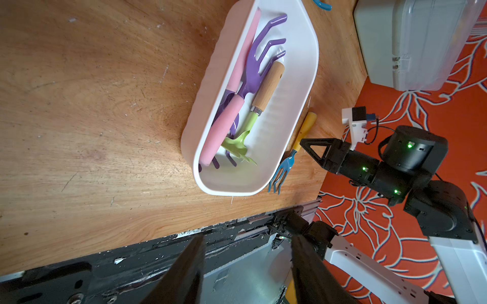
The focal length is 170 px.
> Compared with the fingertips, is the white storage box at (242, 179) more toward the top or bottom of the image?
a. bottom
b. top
b
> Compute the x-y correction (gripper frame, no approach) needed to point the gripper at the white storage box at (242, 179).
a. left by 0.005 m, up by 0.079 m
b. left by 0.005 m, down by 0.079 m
b
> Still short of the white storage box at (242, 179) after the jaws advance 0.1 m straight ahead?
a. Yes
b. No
a
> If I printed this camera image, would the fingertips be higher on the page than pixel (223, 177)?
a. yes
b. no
b
